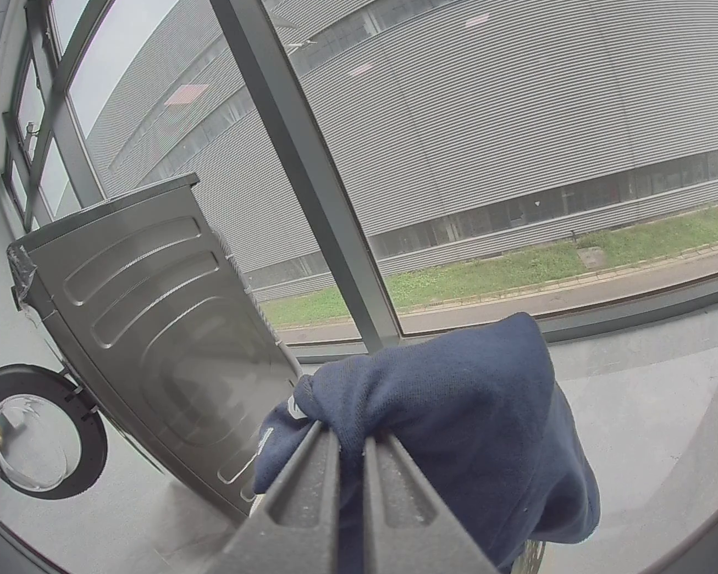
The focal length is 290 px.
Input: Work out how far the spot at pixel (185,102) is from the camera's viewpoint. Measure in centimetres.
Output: Its depth is about 83.6 centimetres.
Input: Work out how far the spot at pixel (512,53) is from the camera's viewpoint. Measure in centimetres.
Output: I'd say 52.2 centimetres.
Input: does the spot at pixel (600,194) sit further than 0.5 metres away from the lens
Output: yes
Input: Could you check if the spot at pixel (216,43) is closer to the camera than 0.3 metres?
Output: no
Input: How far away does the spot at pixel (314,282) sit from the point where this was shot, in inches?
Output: 42.8 inches, roughly.
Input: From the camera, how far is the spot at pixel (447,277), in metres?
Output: I'd say 0.916 metres.
